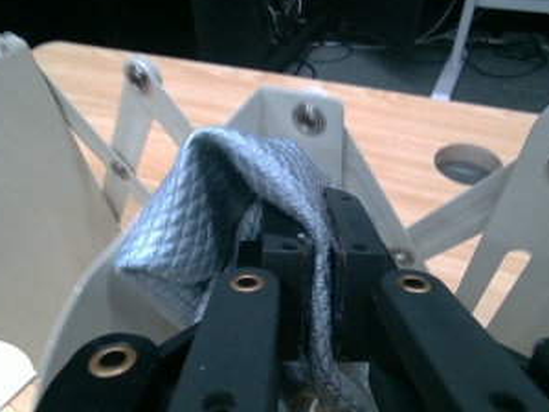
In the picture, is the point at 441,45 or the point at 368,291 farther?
the point at 441,45

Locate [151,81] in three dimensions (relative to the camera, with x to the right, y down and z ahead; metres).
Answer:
(-0.045, -0.045, 0.145)

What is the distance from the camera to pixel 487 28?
1.738 metres

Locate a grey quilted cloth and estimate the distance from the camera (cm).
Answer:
(208, 227), 9.9 cm

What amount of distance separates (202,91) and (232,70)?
4.7 centimetres

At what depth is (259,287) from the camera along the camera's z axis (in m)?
0.071

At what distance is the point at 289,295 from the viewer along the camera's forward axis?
0.261 ft

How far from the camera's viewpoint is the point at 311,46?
71.71 inches

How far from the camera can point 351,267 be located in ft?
0.253

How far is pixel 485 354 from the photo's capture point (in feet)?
0.180

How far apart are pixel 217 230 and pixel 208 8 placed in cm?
137.9

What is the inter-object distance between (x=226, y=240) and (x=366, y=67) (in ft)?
5.647

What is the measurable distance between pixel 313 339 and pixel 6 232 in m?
0.147

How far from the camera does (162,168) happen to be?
332mm

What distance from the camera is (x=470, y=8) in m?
1.421

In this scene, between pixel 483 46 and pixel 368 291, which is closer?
pixel 368 291

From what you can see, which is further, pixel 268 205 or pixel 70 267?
pixel 70 267

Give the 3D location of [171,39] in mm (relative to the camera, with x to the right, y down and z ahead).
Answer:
(-352, -570, 1366)
